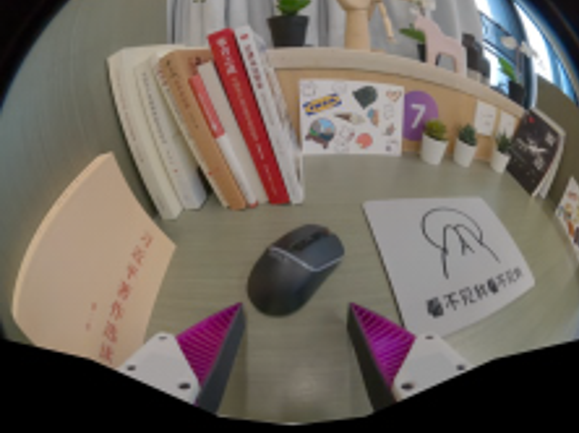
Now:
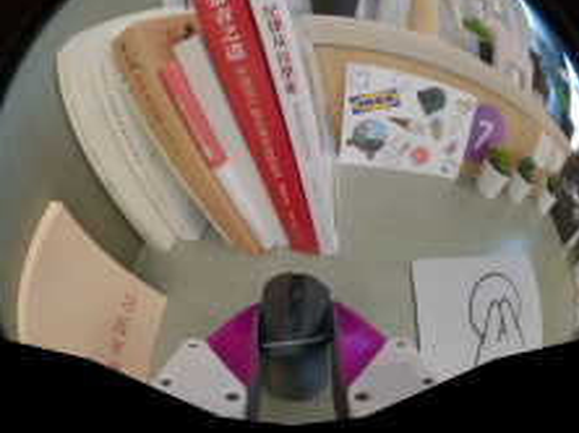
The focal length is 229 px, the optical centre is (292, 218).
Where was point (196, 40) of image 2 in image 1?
[210, 63]
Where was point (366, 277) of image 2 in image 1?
[327, 214]
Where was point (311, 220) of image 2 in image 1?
[280, 171]
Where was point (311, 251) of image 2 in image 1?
[284, 202]
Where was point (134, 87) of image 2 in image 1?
[173, 87]
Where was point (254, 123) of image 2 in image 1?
[241, 107]
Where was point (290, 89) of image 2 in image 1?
[259, 86]
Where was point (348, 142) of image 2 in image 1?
[306, 137]
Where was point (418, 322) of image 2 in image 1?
[374, 237]
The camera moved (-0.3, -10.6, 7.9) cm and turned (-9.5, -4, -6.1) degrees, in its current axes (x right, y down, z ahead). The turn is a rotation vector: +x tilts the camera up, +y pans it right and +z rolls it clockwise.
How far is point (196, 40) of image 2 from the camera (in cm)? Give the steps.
Same point in image 1: (210, 63)
Lens distortion: too large to triangulate
Depth by eye ≈ 8.6 cm
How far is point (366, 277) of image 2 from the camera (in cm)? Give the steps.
Same point in image 1: (327, 214)
Lens distortion: small
Without the rotation = (327, 214) rotated by (9.5, 4, 6.1) degrees = (347, 180)
Disparity in y = 180 - 277 = -97 px
Pixels from centre = 180 - 218 = -38 px
Depth = (focal length * move down - pixels from centre * move ahead) / disparity = (229 * (-10.6) - (-38) * 7.9) / (-97) = (-2427.4 - (-300.2)) / (-97) = -2127.2 / (-97) = 21.9 cm
